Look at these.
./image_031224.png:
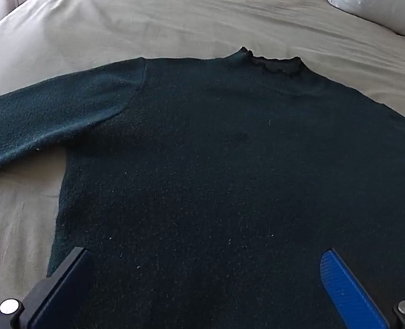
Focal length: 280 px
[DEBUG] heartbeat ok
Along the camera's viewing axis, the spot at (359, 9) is 91.5 cm out.
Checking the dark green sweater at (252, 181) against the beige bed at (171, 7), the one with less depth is the dark green sweater.
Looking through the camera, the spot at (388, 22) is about 92.2 cm away.
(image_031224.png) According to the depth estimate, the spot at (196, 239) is 21.1 cm from the camera.
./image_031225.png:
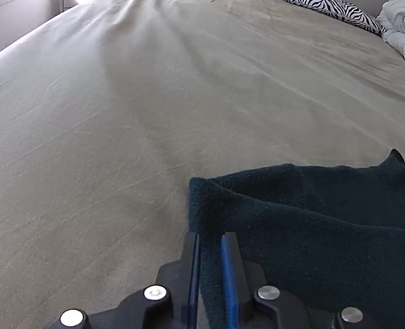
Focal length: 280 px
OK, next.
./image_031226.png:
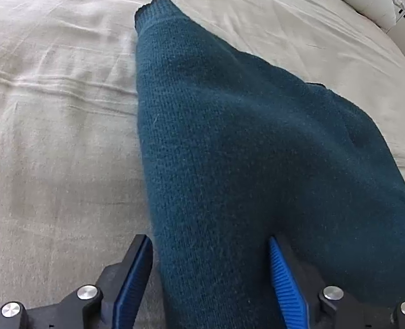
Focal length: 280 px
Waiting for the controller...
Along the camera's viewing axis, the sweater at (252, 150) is 13.0 cm out.
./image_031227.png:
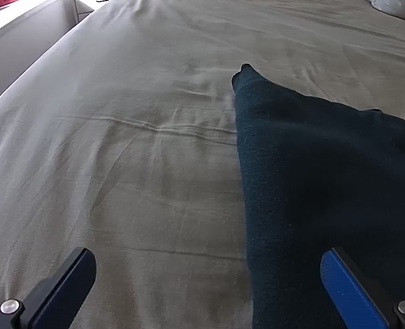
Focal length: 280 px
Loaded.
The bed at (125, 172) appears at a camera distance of 25.5 cm.
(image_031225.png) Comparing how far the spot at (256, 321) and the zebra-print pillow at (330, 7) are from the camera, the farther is the zebra-print pillow at (330, 7).
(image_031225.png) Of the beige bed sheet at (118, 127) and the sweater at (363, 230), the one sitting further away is the beige bed sheet.
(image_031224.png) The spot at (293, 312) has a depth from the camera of 17.6 cm.
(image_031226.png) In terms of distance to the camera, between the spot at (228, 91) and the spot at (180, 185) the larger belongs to the spot at (228, 91).
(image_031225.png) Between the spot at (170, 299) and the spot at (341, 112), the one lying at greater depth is the spot at (341, 112).
